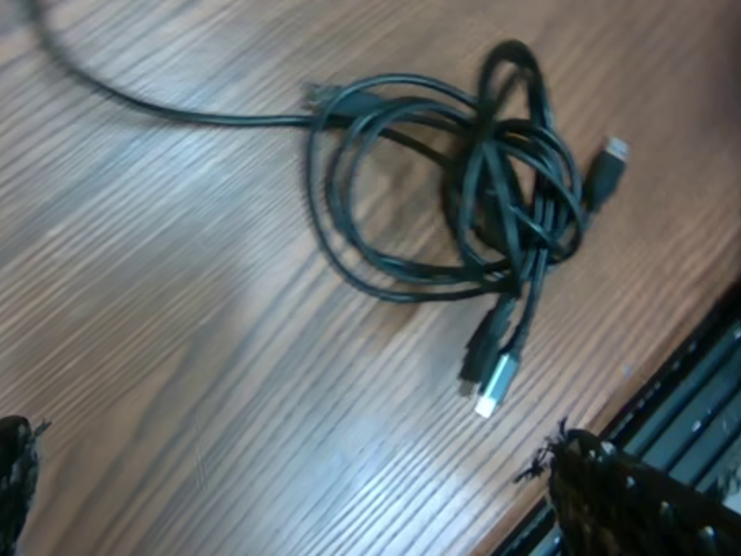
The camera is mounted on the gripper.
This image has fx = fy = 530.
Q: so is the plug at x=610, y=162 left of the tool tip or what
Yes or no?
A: No
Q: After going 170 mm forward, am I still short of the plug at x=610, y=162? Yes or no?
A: Yes
